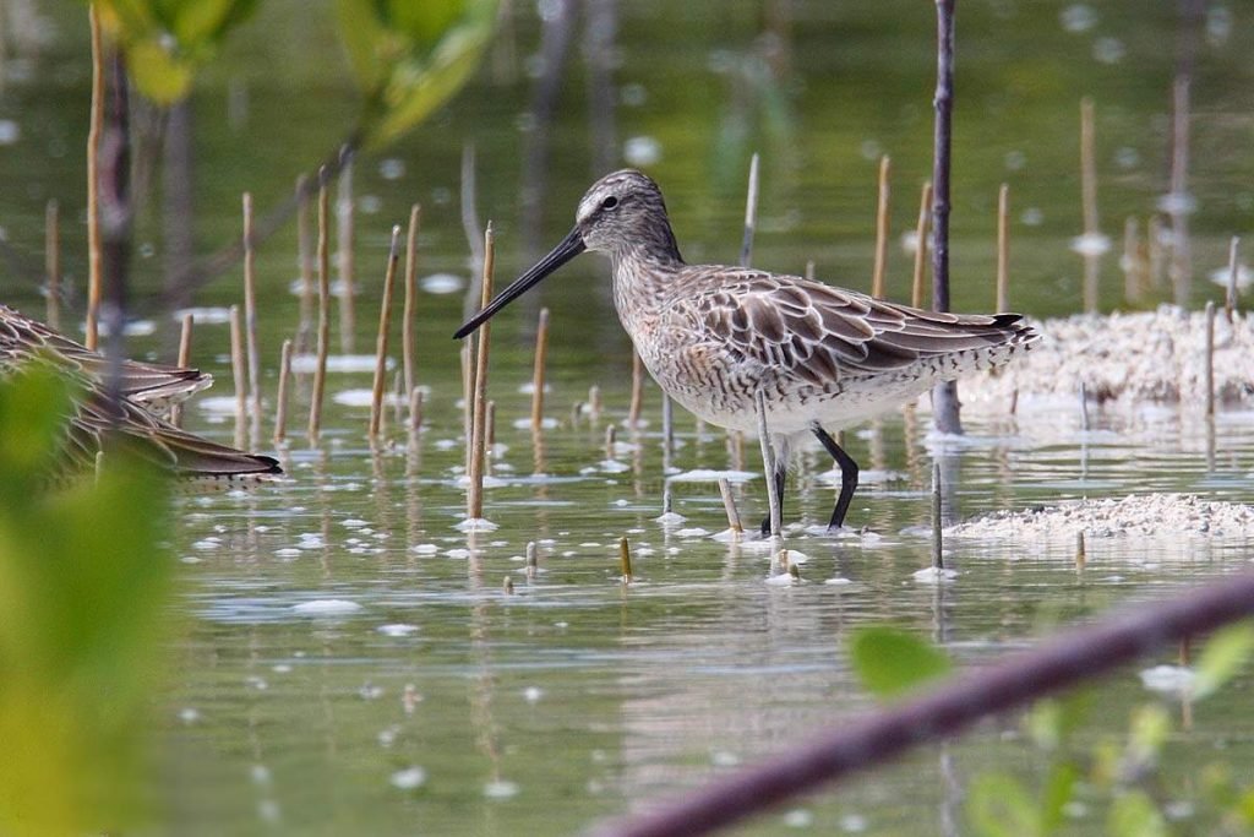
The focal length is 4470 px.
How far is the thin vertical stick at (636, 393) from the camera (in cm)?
1909.4
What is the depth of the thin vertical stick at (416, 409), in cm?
1884.4
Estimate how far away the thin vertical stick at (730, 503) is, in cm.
1438.3
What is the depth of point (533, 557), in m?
13.383
